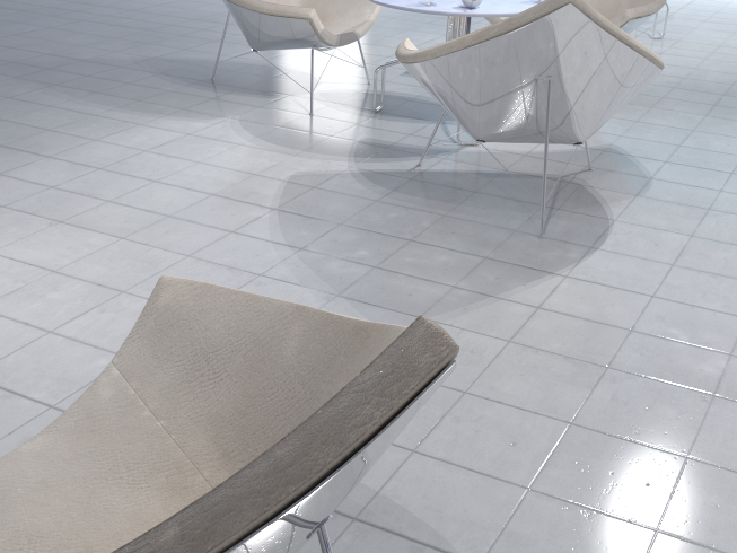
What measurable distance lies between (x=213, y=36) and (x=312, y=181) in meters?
2.62

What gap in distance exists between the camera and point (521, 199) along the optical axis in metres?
3.51

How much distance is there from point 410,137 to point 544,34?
122cm

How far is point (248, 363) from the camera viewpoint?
5.13ft

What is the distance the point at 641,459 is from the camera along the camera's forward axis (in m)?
2.08

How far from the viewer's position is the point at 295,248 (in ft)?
9.92

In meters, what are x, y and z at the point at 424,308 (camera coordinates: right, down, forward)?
(0.15, 0.09, 2.69)

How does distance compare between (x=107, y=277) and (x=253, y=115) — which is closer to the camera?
(x=107, y=277)

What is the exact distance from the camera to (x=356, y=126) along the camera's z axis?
4262 millimetres

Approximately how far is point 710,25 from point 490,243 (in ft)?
14.7

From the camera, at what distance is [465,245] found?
122 inches

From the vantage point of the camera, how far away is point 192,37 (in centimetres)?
583

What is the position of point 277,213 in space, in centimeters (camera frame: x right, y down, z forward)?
(-30, -21, 328)

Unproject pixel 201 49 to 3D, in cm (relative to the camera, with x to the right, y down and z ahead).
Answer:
(-93, -126, 556)

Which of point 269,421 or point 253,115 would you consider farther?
point 253,115

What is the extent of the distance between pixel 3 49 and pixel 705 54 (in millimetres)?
3986

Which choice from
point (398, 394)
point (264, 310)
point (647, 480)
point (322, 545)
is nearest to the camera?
point (398, 394)

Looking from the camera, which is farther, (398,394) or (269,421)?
(269,421)

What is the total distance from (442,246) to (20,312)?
4.12 ft

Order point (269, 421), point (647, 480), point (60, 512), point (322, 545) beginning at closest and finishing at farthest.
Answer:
point (322, 545) < point (60, 512) < point (269, 421) < point (647, 480)

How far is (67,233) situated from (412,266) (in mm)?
1069

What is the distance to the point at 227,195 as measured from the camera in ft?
11.2

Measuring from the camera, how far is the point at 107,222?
10.3 feet
